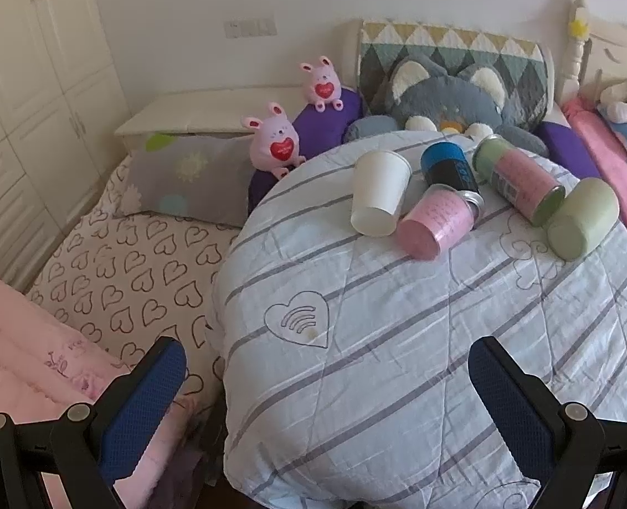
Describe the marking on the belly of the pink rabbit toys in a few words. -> A red heart
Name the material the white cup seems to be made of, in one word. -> Paper
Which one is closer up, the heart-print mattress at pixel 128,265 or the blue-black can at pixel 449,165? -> The blue-black can
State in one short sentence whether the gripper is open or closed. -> The gripper is open.
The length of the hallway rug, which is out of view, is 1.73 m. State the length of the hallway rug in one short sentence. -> The hallway rug is 1.73 m long.
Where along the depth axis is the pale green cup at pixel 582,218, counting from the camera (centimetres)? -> 30.2 cm
